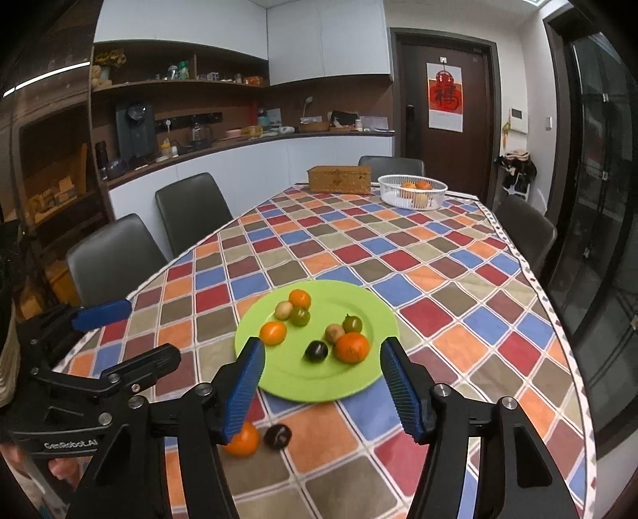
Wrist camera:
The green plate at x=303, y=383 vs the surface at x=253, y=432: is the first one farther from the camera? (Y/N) Y.
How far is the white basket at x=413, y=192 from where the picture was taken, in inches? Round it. Approx. 28 in.
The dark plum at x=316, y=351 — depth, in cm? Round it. Approx. 29 cm.
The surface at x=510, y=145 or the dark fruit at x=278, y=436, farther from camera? The surface at x=510, y=145.
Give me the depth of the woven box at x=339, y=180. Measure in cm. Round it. Approx. 93 cm.
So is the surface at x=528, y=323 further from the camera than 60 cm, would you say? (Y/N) N.
